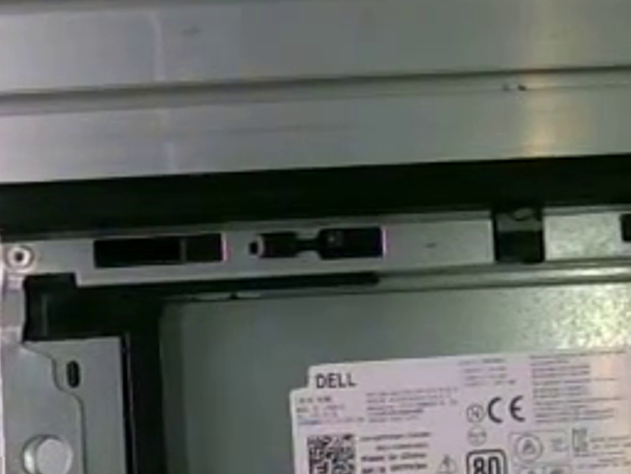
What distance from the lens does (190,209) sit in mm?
203

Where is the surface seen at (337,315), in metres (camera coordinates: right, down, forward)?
(0.005, 0.017, 0.215)

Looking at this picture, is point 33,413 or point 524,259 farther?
point 524,259

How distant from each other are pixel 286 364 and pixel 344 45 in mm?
208

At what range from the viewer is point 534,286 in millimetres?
222

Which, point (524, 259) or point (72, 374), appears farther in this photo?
point (524, 259)

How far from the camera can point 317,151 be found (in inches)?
15.17

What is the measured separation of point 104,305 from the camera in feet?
0.653

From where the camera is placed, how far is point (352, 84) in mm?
391

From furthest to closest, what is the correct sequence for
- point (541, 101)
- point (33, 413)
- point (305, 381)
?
point (541, 101) > point (305, 381) > point (33, 413)

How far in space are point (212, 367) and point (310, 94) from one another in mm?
198

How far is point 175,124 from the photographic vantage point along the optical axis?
38.0cm

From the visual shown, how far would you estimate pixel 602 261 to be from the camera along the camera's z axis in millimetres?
218

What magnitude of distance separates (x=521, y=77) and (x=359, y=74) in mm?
64

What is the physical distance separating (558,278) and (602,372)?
23 millimetres

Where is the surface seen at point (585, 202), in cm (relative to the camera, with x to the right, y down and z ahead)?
(5.7, -0.7, 21.6)

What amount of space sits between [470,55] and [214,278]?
22.5 cm

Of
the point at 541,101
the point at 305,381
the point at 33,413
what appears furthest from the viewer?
the point at 541,101

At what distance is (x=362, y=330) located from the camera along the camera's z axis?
21.6 centimetres

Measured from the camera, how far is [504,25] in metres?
0.403

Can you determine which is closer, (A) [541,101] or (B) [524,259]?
(B) [524,259]

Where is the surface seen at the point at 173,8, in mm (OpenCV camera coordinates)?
(-56, -88, 386)
